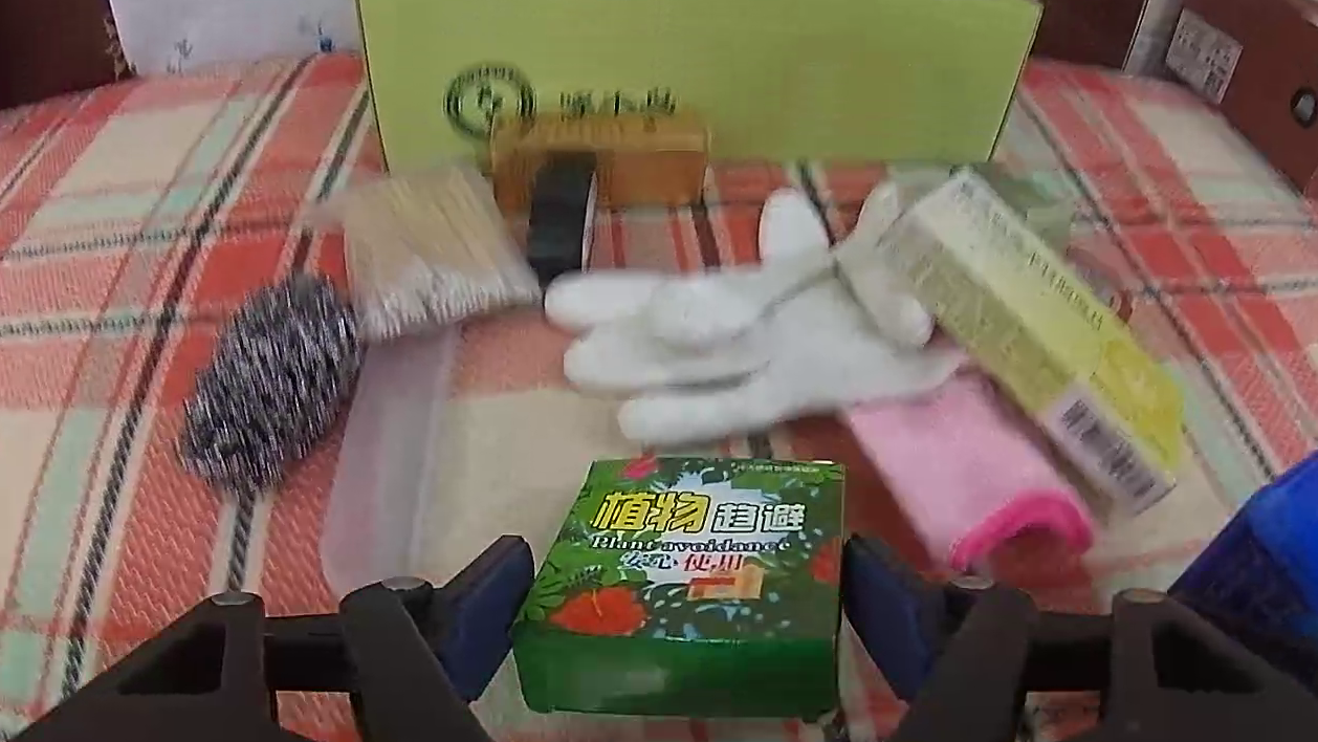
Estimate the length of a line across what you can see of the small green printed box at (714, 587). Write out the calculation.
Actual size ≈ 5.1 cm
Edge pixels: (536, 583), (838, 591)
Apparent size = √((838 − 536)² + (591 − 583)²) = 302 px
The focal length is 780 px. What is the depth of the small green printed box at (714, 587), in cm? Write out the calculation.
Distance from the camera = focal length × actual size ÷ apparent size = 780 × 5.1 ÷ 302 = 13.2 cm
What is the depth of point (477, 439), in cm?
22.1
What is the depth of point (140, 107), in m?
0.339
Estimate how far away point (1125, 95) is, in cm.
43.5
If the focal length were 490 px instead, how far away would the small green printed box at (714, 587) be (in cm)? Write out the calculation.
Distance from the camera = focal length × actual size ÷ apparent size = 490 × 5.1 ÷ 302 = 8.3 cm
